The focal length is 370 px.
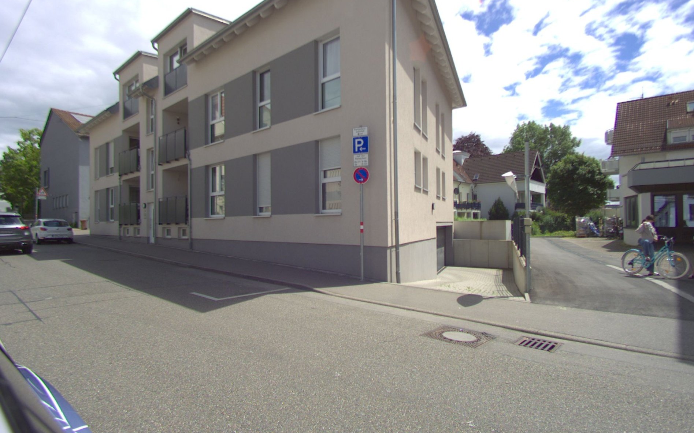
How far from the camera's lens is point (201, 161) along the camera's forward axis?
15119 mm

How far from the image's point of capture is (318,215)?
34.5ft

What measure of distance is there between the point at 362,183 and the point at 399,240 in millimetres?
1688

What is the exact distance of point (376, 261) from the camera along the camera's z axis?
9.16m

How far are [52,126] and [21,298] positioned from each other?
4848 centimetres

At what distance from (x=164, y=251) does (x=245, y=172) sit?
619 cm

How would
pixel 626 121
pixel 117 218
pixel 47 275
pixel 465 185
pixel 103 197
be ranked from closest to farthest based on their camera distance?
pixel 47 275, pixel 117 218, pixel 103 197, pixel 626 121, pixel 465 185

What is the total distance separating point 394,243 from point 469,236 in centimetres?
1266

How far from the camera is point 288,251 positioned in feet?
37.7

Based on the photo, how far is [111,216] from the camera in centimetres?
2355

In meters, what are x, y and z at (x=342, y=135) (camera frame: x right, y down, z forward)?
(-0.12, -2.16, 9.97)

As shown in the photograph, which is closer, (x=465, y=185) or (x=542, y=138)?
(x=465, y=185)

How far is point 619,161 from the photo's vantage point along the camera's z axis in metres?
36.8

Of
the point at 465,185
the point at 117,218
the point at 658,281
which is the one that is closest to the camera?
the point at 658,281

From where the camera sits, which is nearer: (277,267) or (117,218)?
(277,267)

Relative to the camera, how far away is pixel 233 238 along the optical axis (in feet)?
44.2

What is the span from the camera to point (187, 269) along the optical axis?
11.9m

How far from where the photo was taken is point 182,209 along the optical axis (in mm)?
15950

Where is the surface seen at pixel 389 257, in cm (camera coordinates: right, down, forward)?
(103, 96, 892)

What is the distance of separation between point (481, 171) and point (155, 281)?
52430 mm

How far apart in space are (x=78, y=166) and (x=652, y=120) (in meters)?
53.4

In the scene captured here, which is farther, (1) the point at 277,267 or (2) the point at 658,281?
(1) the point at 277,267

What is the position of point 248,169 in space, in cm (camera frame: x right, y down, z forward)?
(-350, -160, 1286)
